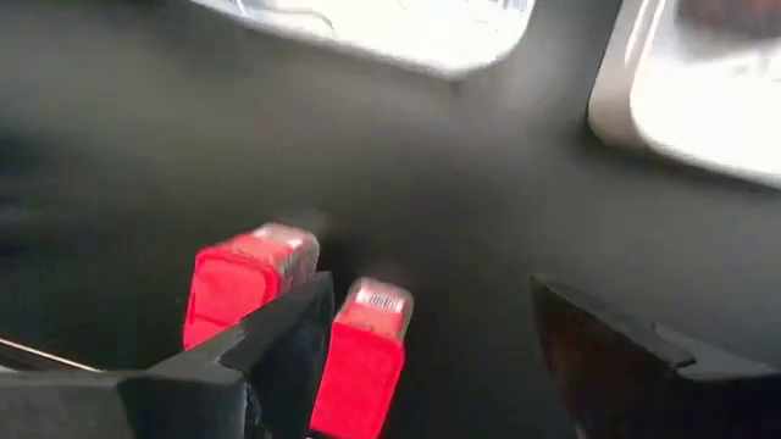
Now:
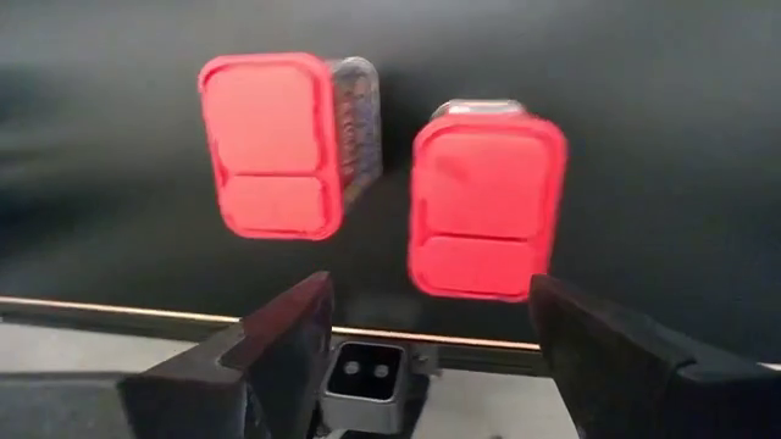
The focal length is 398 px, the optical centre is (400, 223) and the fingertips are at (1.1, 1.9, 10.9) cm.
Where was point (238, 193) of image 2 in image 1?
[198, 330]
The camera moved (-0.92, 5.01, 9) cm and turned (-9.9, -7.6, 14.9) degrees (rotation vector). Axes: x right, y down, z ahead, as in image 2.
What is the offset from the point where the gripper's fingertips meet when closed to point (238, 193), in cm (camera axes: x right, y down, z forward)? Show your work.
In image 1: (198, 330)
Lens distortion: small
Corrected for the turn = (198, 330) rotated by (9.9, 7.6, -14.9) degrees = (289, 293)
Disparity in y = 293 - 193 = 100 px
Pixels from centre = 293 - 223 = 70 px
Depth = (focal length · move down - pixels from centre · move ahead) / disparity = (398 · 5.01 - 70 · 9) / 100 = (1993.98 - 630) / 100 = 1363.98 / 100 = 13.6 cm
Right of the camera = (x - centre x) · depth / focal length = (238 - 400) · 13.6 / 398 = -5.5 cm
Down from the camera = (y - centre y) · depth / focal length = (193 - 223) · 13.6 / 398 = -1.0 cm
Offset = (right, down, depth) - fingertips = (-5.5, -1.0, 13.6) - (1.1, 1.9, 10.9) = (-6.6, -2.9, 2.7) cm
Between the fingers? no
